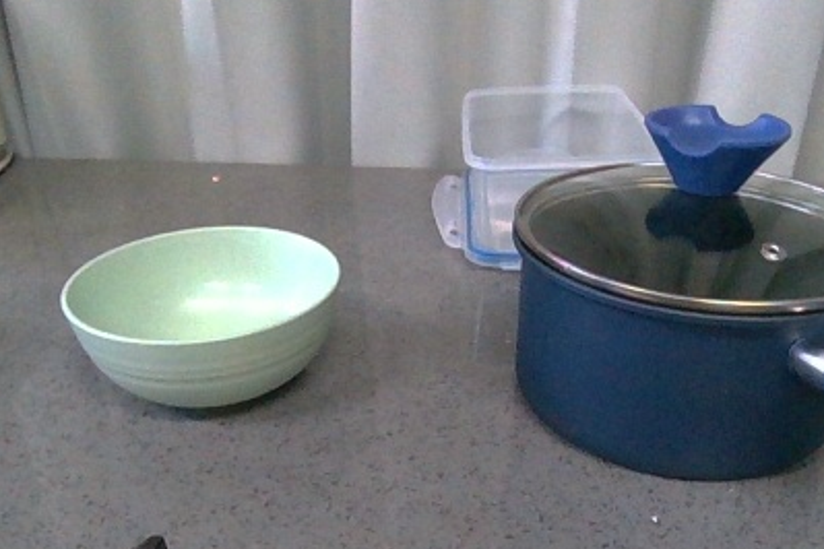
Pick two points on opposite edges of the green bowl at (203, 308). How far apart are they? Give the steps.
Physical size ≈ 12.1 cm
Edges: (70, 326), (334, 310)
Size in pixels = √((334 - 70)² + (326 - 310)²) = 264 px
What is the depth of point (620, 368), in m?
0.34
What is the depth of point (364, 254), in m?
0.58
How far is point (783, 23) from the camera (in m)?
0.65
